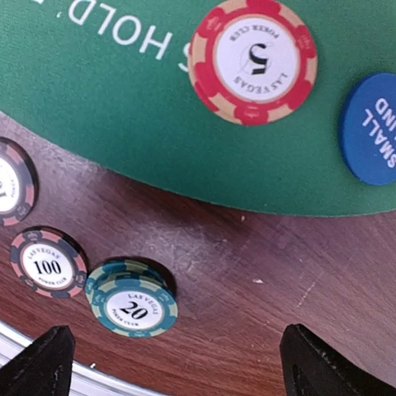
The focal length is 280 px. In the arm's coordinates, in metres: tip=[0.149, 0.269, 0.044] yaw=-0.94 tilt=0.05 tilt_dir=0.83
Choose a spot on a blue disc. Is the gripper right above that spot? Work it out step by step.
Blue disc: pixel (382, 128)
Going straight down, the gripper lands at: (177, 298)
Offset right in the image ≈ 0.084 m
Offset up in the image ≈ 0.076 m
Image right, in the arm's axes = (cos(yaw), sin(yaw)) = (cos(-0.94), sin(-0.94)) = (0.590, -0.808)
Image up, in the arm's axes = (-sin(yaw), cos(yaw)) = (0.808, 0.590)
Move = offset right · image right + offset up · image up = 0.084 · (0.590, -0.808) + 0.076 · (0.808, 0.590) = (0.111, -0.023) m
Goal = tip + move = (0.149, 0.269) + (0.111, -0.023) = (0.260, 0.246) m
Length of the move = √(0.111² + (-0.023)²) = 0.113 m
Lined up (within 0.02 m)? 0.113 ≥ 0.02, so no
